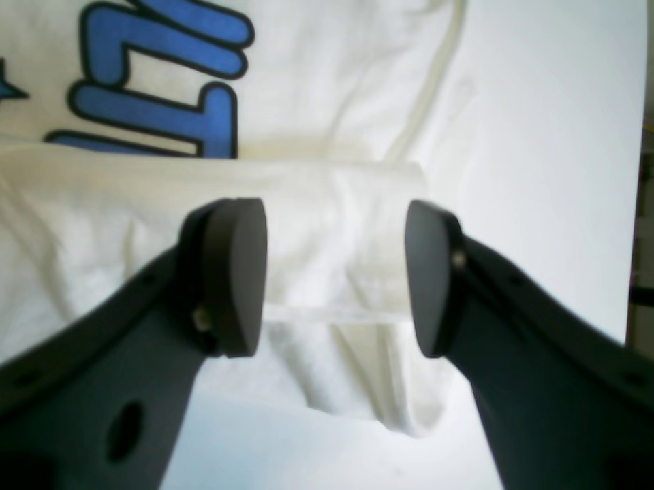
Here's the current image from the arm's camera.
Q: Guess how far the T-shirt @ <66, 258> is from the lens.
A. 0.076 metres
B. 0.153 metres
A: B.
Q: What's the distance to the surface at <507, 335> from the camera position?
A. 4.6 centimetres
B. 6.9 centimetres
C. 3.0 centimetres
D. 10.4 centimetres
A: B.
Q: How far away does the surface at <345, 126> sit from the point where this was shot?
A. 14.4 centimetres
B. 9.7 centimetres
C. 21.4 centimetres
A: C.
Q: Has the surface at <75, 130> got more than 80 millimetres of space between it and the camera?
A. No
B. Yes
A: B.
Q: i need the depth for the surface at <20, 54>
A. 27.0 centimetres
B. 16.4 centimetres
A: B.
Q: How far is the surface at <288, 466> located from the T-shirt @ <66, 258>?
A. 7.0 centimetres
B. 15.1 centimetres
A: B.
